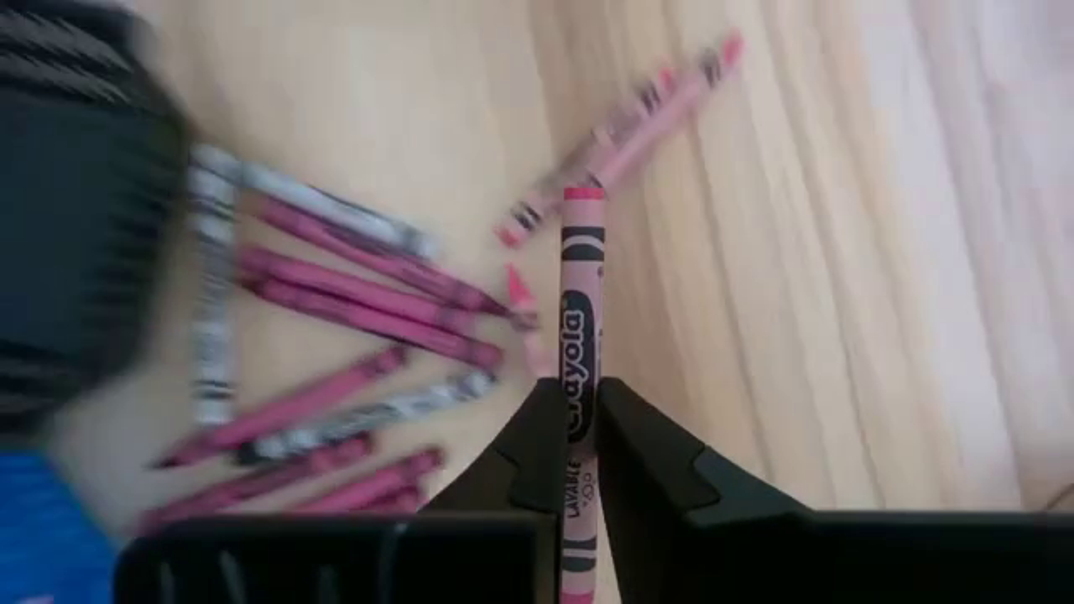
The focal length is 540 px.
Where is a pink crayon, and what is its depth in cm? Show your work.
Location: (472, 351)
Edges: (250, 282), (501, 361)
Size in the image = sqrt((501 - 250)^2 + (361 - 282)^2) = 263 px
Real size ≈ 8.8 cm
Depth = focal length * real size / size in the image = 540 * 8.8 / 263 = 18.1 cm
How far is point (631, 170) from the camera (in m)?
0.194
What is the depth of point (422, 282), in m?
0.181
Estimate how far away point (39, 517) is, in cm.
16.3
